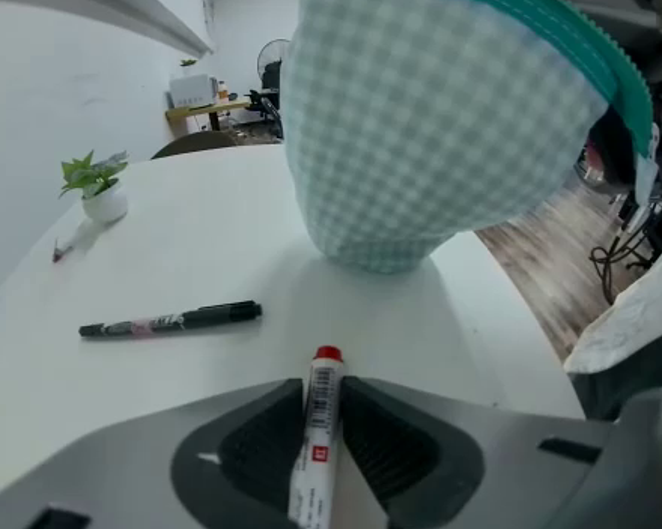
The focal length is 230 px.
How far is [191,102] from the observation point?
49.52 inches

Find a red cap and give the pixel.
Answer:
[328,353]

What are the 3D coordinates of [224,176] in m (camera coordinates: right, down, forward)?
(-0.150, -0.127, 0.295)

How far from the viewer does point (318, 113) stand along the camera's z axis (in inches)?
3.02

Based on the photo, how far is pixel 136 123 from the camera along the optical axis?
2.683ft

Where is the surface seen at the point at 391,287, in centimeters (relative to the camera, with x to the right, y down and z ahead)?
(4.3, 1.6, 15.8)

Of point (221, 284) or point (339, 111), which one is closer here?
point (339, 111)

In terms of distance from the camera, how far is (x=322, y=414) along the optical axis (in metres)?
0.100

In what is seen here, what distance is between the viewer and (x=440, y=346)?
0.125 metres

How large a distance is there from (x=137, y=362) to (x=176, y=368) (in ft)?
0.098

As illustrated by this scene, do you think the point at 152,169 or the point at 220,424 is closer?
the point at 220,424

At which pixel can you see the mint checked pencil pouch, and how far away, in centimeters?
[438,113], 6.2 centimeters

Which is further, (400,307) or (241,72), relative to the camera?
(241,72)

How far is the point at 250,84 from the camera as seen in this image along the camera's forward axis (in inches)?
122.91

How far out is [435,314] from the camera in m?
0.142

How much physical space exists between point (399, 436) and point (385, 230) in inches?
3.75

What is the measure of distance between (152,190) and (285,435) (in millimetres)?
360

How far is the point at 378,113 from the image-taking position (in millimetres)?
69

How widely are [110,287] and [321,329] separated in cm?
18.4
